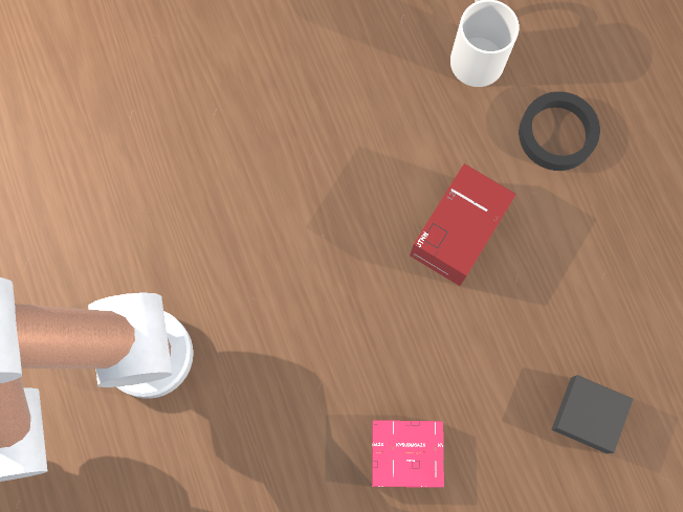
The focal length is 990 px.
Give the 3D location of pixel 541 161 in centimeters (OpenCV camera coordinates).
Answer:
(26.0, -12.3, 128.6)

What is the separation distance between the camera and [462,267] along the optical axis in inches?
47.26

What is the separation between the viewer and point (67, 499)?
3.934 ft

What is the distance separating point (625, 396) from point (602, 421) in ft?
0.139

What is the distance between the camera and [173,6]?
134.6 cm

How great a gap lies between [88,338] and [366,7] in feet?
2.014

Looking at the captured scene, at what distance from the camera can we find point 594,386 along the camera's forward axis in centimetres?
120.1

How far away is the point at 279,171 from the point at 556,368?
435 millimetres

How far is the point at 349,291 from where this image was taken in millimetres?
1260

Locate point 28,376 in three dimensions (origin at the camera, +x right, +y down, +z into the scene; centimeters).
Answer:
(-38.8, 14.9, 123.2)

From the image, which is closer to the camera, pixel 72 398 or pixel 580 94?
pixel 72 398

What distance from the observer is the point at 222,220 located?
1.279 m

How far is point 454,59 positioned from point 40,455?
0.709 meters

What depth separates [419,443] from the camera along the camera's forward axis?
1.190m

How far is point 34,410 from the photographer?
3.524ft

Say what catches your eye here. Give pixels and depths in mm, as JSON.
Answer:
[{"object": "mug", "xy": [486, 35], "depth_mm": 1325}, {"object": "box", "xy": [408, 453], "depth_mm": 1187}]
